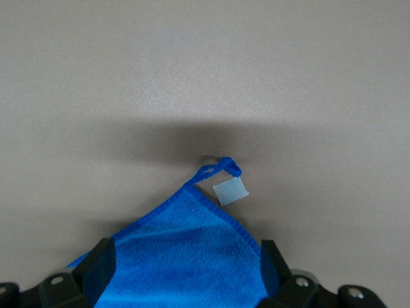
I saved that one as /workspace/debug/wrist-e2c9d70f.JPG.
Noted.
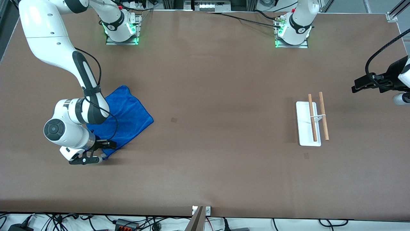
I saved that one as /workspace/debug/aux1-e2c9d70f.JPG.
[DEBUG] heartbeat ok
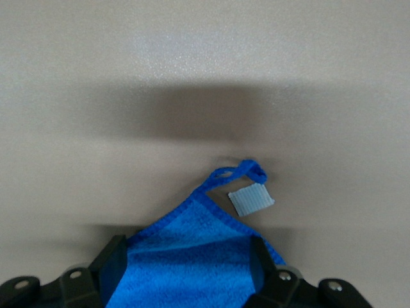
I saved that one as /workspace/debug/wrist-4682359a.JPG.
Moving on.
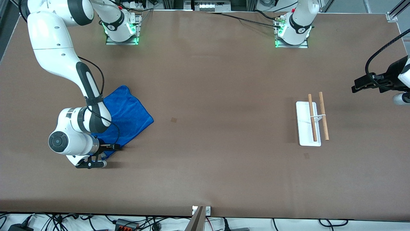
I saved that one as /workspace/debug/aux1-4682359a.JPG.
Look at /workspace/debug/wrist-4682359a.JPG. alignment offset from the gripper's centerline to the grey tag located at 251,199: Right: 37 mm / up: 35 mm
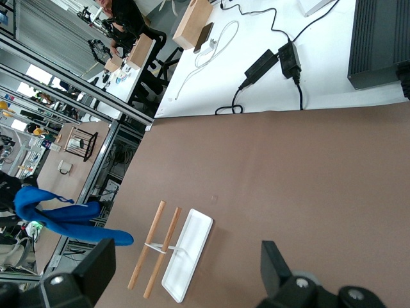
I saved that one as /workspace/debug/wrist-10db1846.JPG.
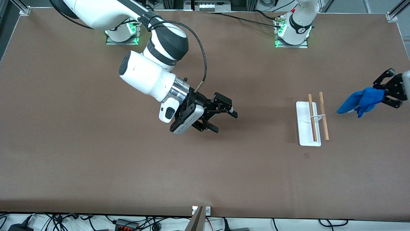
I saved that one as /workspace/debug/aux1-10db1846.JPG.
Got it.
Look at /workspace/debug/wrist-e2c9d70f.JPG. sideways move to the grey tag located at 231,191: Right: 29 mm
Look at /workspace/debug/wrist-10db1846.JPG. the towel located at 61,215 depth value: 478 mm
